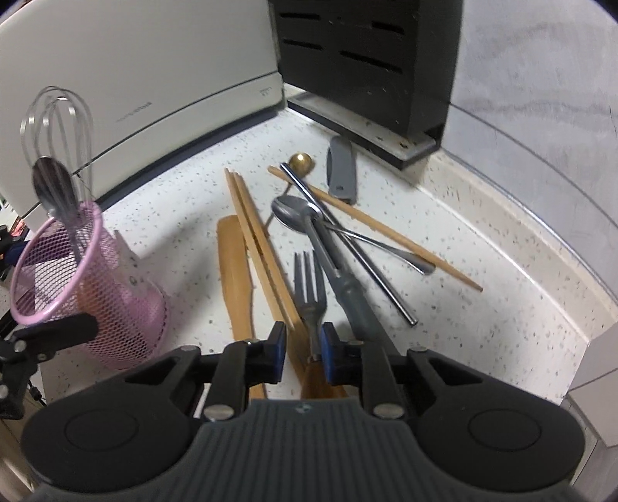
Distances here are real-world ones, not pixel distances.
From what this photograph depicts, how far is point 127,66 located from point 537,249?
0.406 meters

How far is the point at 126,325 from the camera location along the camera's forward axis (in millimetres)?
157

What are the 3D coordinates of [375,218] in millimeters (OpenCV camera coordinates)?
(58, -35, 239)

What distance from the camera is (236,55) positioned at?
267 millimetres

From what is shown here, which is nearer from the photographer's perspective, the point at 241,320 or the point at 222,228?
the point at 241,320

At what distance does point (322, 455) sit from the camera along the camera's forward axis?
0.142 feet

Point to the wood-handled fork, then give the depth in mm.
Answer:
(309, 286), 205 mm

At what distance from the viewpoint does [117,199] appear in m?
0.291

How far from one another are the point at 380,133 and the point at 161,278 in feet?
0.758

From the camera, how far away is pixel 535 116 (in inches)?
5.08

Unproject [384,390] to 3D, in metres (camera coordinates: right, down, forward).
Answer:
(0.020, 0.032, 0.065)

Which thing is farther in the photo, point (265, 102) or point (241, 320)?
point (265, 102)

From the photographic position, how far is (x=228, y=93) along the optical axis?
298 mm

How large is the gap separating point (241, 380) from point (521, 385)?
19.2cm

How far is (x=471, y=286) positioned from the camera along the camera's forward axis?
193 mm

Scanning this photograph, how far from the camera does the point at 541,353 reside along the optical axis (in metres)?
0.154

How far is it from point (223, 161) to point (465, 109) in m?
0.253

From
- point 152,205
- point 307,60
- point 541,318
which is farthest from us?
point 152,205
